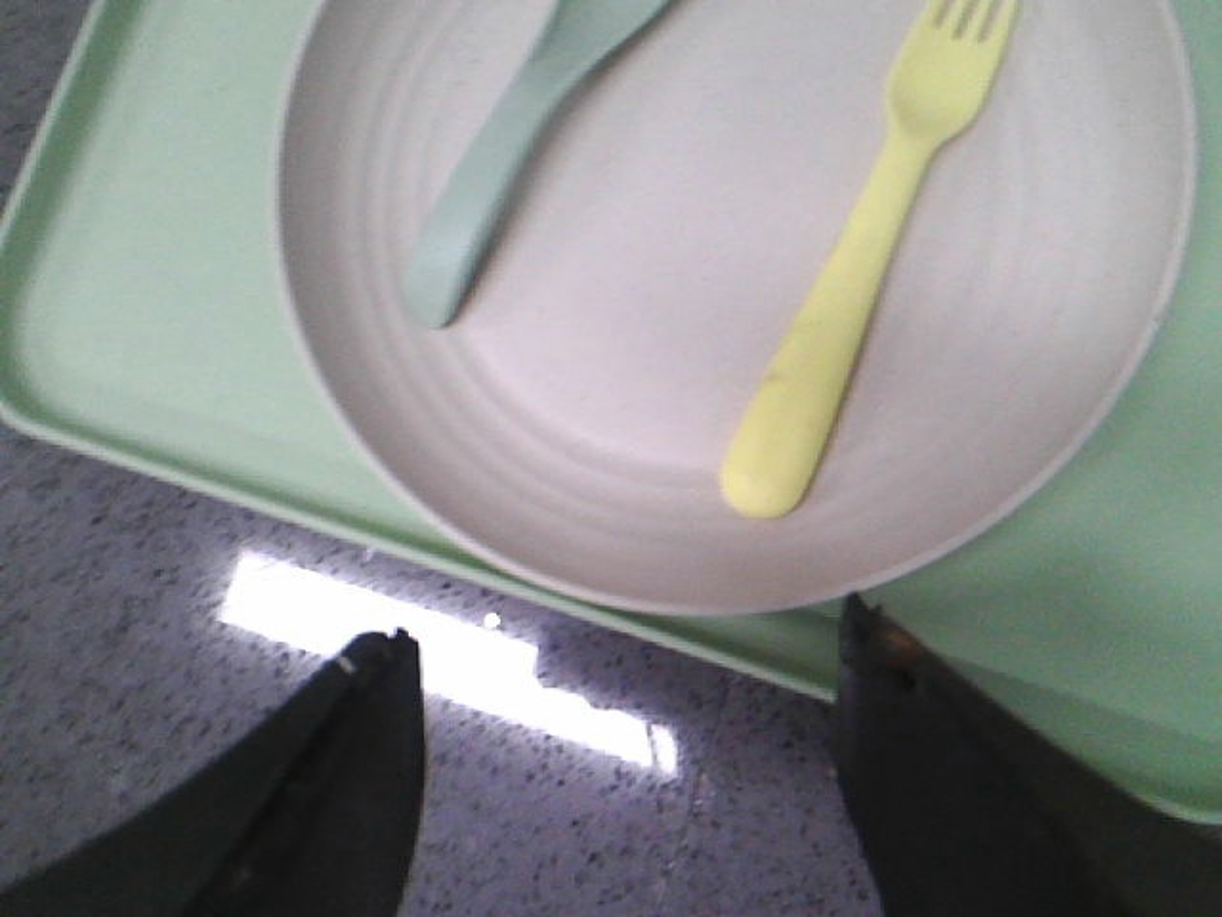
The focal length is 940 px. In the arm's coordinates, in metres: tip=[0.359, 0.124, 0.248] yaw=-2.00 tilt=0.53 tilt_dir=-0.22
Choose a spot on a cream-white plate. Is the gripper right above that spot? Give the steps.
Cream-white plate: at (558, 428)
Going straight down, the gripper lands at: (685, 636)
Error right in the picture ≈ -0.033 m
Error up in the picture ≈ 0.056 m
Picture right, in the arm's axes = (cos(yaw), sin(yaw)) = (cos(-2.00), sin(-2.00)) = (-0.416, -0.909)
Picture up, in the arm's axes = (-sin(yaw), cos(yaw)) = (0.909, -0.416)
Move = error right × picture right + error up × picture up = -0.033 × (-0.416, -0.909) + 0.056 × (0.909, -0.416) = (0.065, 0.007) m
Goal = tip + move = (0.359, 0.124) + (0.065, 0.007) = (0.424, 0.131) m
Length of the move = √(0.065² + 0.007²) = 0.065 m
Lined up (within 0.02 m)? 0.065 ≥ 0.02, so no
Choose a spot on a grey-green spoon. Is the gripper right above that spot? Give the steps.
Grey-green spoon: at (566, 65)
Going straight down, the gripper lands at: (685, 636)
Error right in the picture ≈ -0.028 m
Error up in the picture ≈ 0.158 m
Picture right, in the arm's axes = (cos(yaw), sin(yaw)) = (cos(-2.00), sin(-2.00)) = (-0.416, -0.909)
Picture up, in the arm's axes = (-sin(yaw), cos(yaw)) = (0.909, -0.416)
Move = error right × picture right + error up × picture up = -0.028 × (-0.416, -0.909) + 0.158 × (0.909, -0.416) = (0.155, -0.040) m
Goal = tip + move = (0.359, 0.124) + (0.155, -0.040) = (0.514, 0.084) m
Length of the move = √(0.155² + (-0.040)²) = 0.160 m
Lined up (within 0.02 m)? 0.160 ≥ 0.02, so no
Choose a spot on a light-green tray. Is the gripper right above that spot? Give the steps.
Light-green tray: at (149, 358)
Going straight down, the gripper lands at: (685, 636)
Error right in the picture ≈ -0.152 m
Error up in the picture ≈ 0.081 m
Picture right, in the arm's axes = (cos(yaw), sin(yaw)) = (cos(-2.00), sin(-2.00)) = (-0.416, -0.909)
Picture up, in the arm's axes = (-sin(yaw), cos(yaw)) = (0.909, -0.416)
Move = error right × picture right + error up × picture up = -0.152 × (-0.416, -0.909) + 0.081 × (0.909, -0.416) = (0.137, 0.104) m
Goal = tip + move = (0.359, 0.124) + (0.137, 0.104) = (0.496, 0.228) m
Length of the move = √(0.137² + 0.104²) = 0.172 m
Lined up (within 0.02 m)? 0.172 ≥ 0.02, so no
